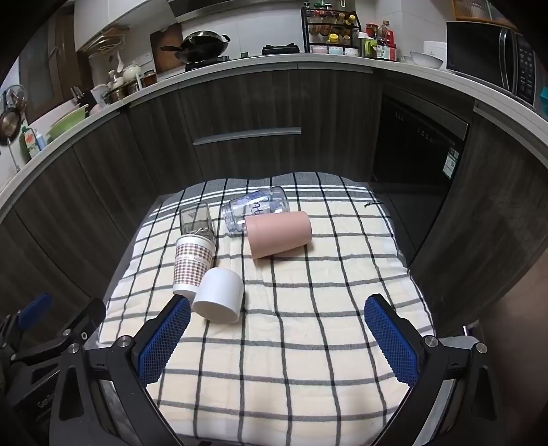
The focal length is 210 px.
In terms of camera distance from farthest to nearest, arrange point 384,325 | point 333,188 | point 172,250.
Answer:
point 333,188, point 172,250, point 384,325

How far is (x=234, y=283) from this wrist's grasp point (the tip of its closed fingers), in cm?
17.5

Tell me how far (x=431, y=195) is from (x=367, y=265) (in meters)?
0.445

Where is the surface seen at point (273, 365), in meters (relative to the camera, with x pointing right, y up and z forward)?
(-0.005, -0.177, 0.248)

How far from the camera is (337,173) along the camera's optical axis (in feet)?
3.801

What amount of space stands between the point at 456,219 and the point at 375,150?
0.715m

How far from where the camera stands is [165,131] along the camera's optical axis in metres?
0.970

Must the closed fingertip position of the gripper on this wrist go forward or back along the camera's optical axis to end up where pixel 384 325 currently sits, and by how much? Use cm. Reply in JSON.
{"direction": "back", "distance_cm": 4.7}

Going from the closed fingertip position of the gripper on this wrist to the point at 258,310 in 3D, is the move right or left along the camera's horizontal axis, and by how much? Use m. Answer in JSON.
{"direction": "left", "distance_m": 0.030}

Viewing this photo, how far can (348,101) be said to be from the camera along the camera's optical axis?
841mm

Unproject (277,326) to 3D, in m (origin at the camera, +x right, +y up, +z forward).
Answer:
(0.002, -0.133, 0.290)

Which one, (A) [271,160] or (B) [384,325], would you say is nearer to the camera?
(B) [384,325]

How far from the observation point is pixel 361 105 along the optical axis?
2.783ft

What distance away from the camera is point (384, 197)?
968 millimetres

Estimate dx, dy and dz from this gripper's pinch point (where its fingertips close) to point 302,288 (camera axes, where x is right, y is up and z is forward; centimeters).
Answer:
(4.0, -4.9, 20.1)

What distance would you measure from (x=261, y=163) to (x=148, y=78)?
1.136 metres

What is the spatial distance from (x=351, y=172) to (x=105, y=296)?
1.522 metres

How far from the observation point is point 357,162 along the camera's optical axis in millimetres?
1095

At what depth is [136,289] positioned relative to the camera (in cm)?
34.3

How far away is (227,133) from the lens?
1008 mm

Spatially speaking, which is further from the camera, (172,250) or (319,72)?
(319,72)

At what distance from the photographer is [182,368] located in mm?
244

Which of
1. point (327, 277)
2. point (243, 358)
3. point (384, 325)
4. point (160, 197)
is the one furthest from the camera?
point (160, 197)

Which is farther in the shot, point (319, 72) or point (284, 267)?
point (319, 72)

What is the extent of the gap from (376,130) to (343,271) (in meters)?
0.952

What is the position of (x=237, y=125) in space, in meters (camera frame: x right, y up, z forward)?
(-0.202, 0.571, 0.975)

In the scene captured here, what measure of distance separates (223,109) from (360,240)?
36.80 inches
